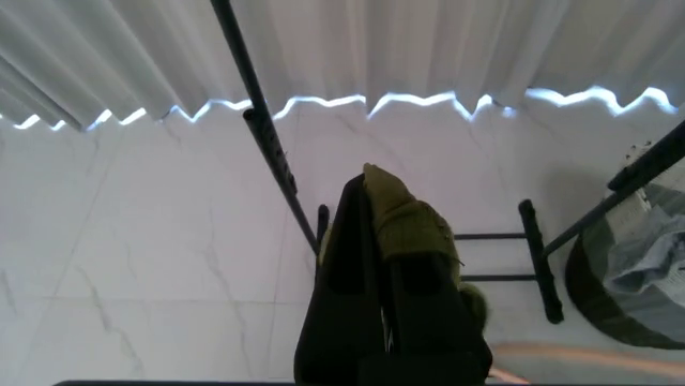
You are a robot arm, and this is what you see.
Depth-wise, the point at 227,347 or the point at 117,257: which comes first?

The point at 227,347.

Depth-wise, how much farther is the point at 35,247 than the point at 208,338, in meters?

~0.22 meters.

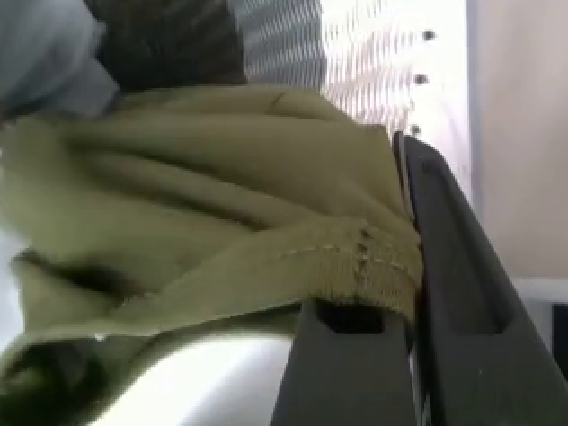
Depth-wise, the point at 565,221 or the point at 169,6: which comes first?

The point at 169,6.

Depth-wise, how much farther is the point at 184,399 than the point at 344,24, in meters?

~0.32 meters.

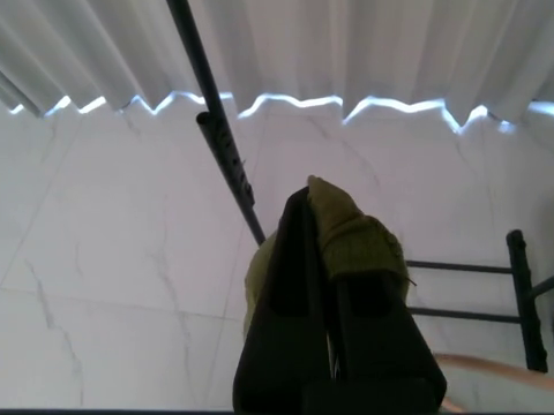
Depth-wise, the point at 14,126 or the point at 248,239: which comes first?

The point at 248,239.

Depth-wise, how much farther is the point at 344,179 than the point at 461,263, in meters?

~0.19 meters.

